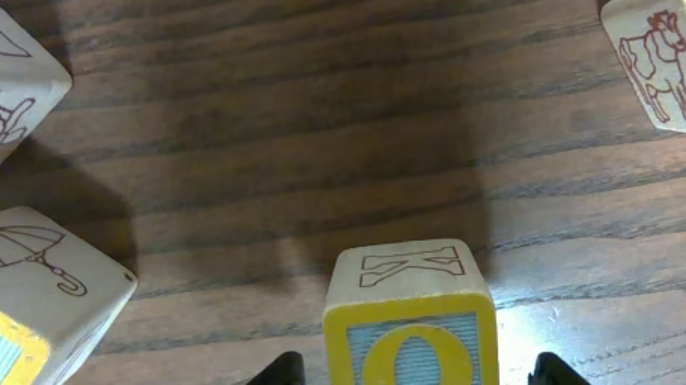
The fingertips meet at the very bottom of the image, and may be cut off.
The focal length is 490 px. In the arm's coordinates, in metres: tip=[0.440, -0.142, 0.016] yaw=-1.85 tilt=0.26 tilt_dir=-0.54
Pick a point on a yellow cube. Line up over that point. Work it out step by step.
Yellow cube: at (411, 310)
Going straight down, the gripper lands at: (407, 380)
Error right in the picture ~ 0.000 m
Error up in the picture ~ 0.019 m
Picture right, in the arm's axes = (cos(yaw), sin(yaw)) = (cos(-1.85), sin(-1.85)) = (-0.276, -0.961)
Picture up, in the arm's axes = (-sin(yaw), cos(yaw)) = (0.961, -0.276)
Move = error right * picture right + error up * picture up = 0.000 * (-0.276, -0.961) + 0.019 * (0.961, -0.276) = (0.018, -0.005) m
Goal = tip + move = (0.440, -0.142) + (0.018, -0.005) = (0.458, -0.147) m
Distance to move = sqrt(0.018**2 + (-0.005)**2) = 0.019 m
Already lined up (within 0.02 m)? 0.019 < 0.02, so yes
